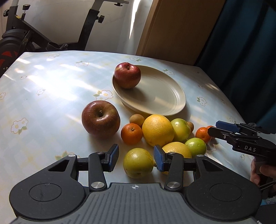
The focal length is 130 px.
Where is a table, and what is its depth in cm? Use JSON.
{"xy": [43, 83], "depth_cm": 27.3}
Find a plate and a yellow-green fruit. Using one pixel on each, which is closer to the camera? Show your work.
Plate: at (160, 96), depth ≈ 34.2 cm
Yellow-green fruit: at (138, 163), depth ≈ 17.0 cm
Comparison: 17.0 < 34.2
Answer: yellow-green fruit
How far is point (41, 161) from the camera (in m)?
0.165
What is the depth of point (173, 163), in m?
0.085
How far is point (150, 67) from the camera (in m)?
0.384
